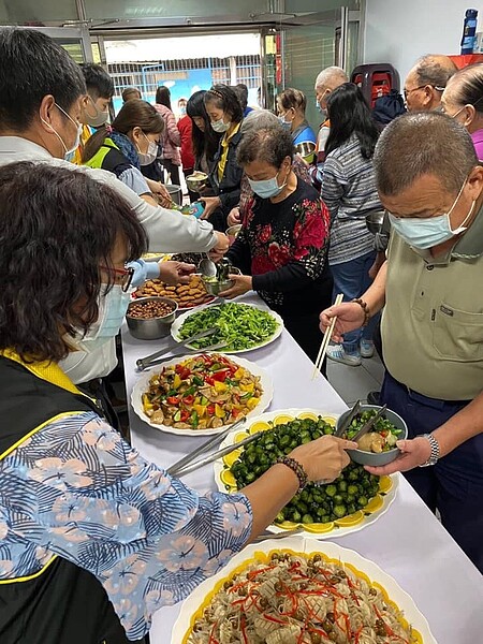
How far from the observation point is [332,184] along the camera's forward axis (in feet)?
11.0

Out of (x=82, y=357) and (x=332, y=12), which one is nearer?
(x=82, y=357)

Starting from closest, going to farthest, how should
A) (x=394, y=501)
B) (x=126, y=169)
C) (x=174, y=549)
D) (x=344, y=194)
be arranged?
(x=174, y=549) < (x=394, y=501) < (x=126, y=169) < (x=344, y=194)

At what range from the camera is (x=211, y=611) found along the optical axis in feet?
3.40

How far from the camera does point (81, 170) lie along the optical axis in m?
0.99

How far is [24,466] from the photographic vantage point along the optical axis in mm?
699

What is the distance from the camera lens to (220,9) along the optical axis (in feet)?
22.1

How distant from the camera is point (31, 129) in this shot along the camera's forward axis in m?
1.59

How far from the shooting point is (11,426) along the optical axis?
721 mm

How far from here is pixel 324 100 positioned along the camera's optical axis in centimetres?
423

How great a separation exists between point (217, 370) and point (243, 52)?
729 centimetres

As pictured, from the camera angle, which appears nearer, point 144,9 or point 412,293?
point 412,293

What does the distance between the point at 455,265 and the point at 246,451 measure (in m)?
0.78

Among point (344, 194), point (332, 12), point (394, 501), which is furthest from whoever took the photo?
point (332, 12)

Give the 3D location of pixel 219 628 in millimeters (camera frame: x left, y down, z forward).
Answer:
(44, 610, 996)

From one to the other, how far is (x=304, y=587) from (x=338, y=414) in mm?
618

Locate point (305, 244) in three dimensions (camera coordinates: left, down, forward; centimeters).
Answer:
(-29, -35, 225)

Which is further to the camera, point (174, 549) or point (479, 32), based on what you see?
point (479, 32)

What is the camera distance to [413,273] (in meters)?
1.52

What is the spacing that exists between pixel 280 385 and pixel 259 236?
34.3 inches

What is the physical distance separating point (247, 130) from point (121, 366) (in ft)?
4.63

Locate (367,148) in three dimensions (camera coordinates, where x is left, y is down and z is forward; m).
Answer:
(-0.83, -1.14, 3.28)

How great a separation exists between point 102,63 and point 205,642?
7173 millimetres
